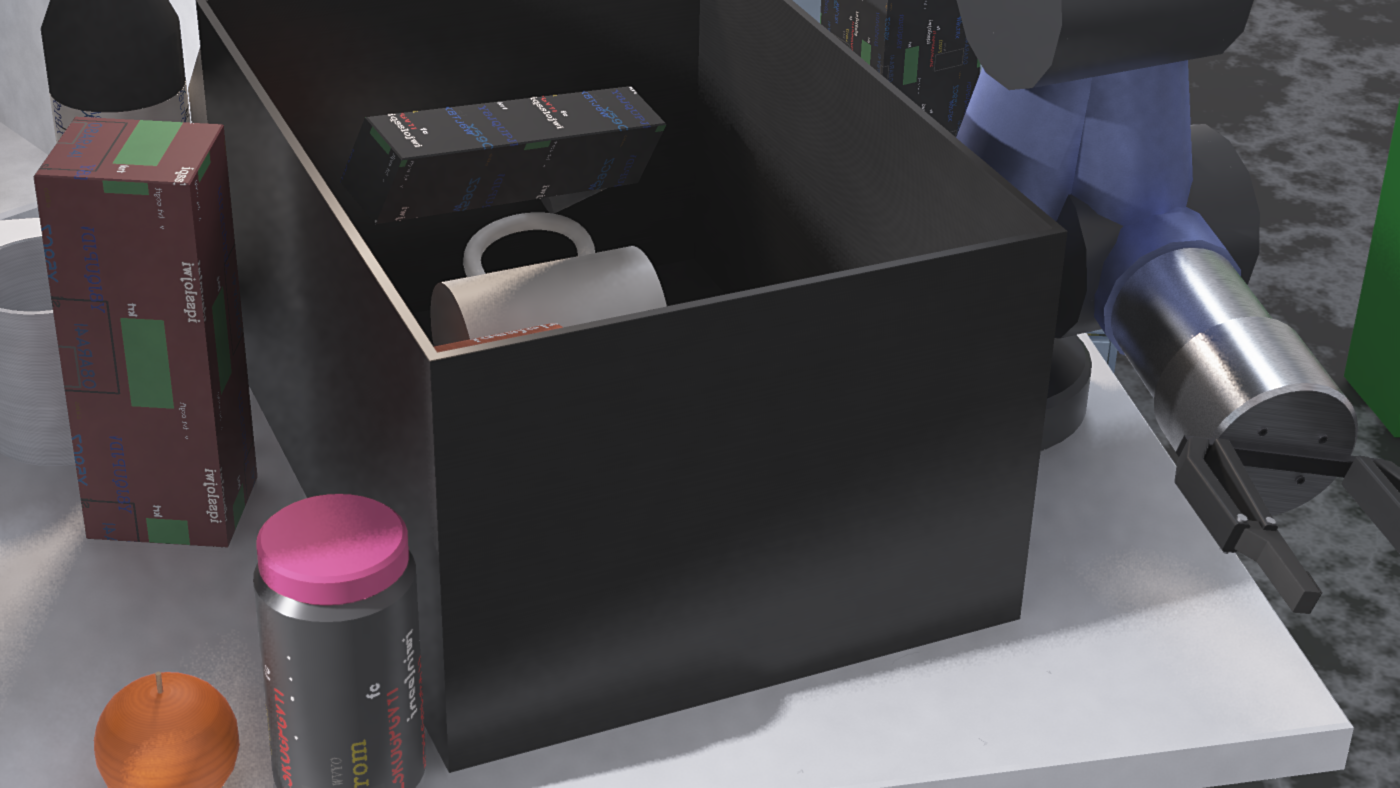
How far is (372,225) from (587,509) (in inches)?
15.78

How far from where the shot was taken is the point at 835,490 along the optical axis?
106.1cm

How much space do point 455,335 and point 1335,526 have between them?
1276 mm

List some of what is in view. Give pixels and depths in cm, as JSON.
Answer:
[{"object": "box", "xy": [499, 152], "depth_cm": 120.6}]

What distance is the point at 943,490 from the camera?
109.0 centimetres

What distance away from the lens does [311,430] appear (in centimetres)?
118.5

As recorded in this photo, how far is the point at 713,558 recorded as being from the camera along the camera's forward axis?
1.05 m

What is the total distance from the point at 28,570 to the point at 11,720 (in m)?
0.12

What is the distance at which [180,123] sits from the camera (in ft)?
3.72

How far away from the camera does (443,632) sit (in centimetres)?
100.8

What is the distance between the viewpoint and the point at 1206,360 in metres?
1.10

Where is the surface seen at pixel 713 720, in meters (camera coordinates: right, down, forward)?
(0.006, 0.153, 1.086)

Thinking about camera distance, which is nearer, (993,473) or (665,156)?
(993,473)

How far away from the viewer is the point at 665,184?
1420mm

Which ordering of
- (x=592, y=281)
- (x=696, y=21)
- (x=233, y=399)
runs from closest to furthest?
(x=233, y=399), (x=592, y=281), (x=696, y=21)

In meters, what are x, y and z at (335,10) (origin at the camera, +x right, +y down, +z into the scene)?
(-0.201, -0.211, 1.273)

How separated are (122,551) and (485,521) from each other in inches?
11.36

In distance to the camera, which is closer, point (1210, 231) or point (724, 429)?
point (724, 429)
